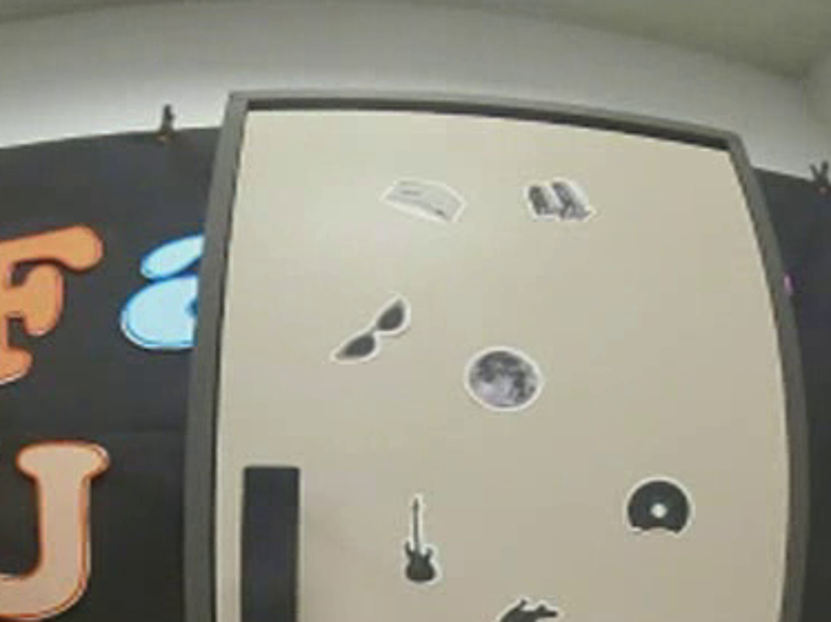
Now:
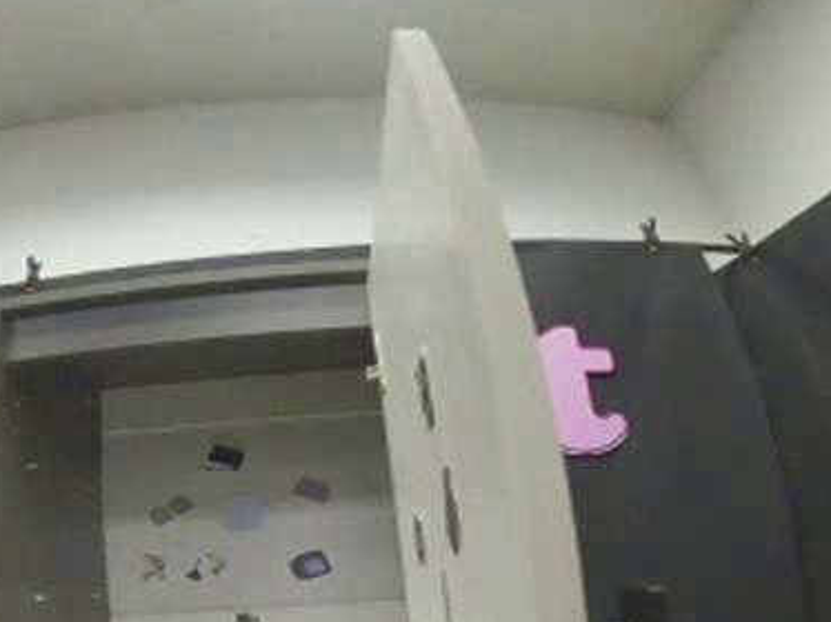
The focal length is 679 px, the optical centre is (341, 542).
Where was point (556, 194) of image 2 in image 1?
hidden
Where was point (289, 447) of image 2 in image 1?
hidden
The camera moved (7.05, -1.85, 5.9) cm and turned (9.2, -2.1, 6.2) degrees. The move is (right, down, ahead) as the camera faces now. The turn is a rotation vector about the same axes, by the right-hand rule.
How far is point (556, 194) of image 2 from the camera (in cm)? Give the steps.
Same point in image 1: hidden, so can't triangulate
Depth ≈ 116.1 cm
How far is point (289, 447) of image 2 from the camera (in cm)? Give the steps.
Same point in image 1: hidden, so can't triangulate
Depth ≈ 93.3 cm
